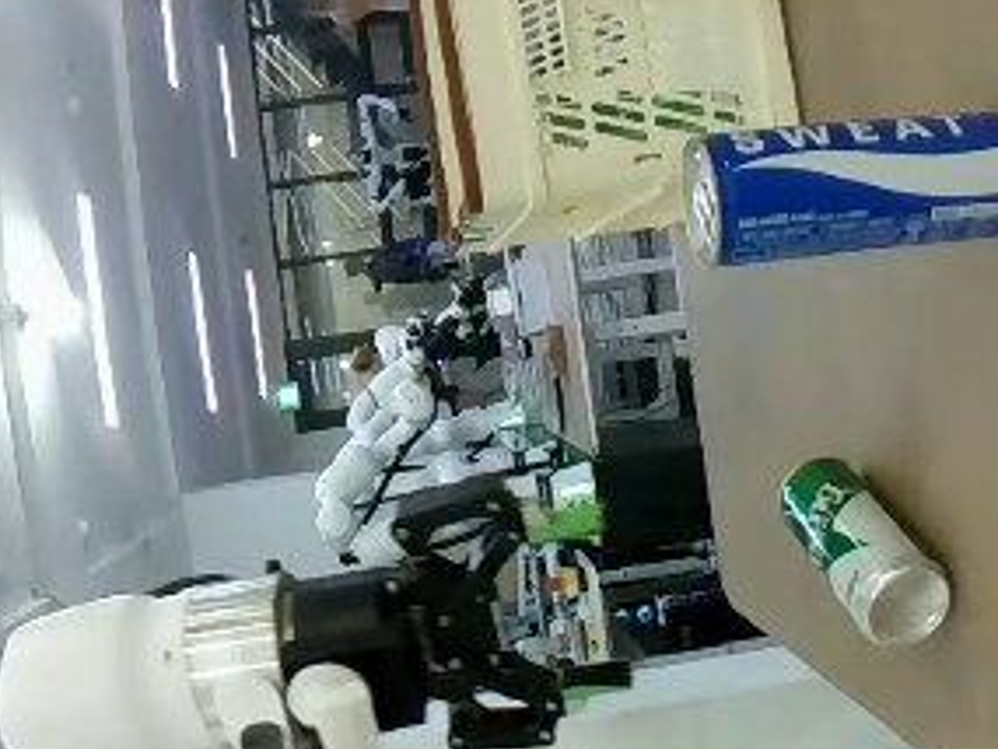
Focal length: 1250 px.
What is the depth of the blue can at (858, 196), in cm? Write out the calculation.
Real size ≈ 4.9 cm
Opposite edges: (852, 124), (863, 250)
Apparent size = √((863 − 852)² + (250 − 124)²) = 126 px
Distance = focal length × real size ÷ apparent size = 1250 × 4.9 ÷ 126 = 48.6 cm
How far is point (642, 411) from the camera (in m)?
3.90
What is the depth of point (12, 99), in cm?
413.4
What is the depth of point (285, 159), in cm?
568.7
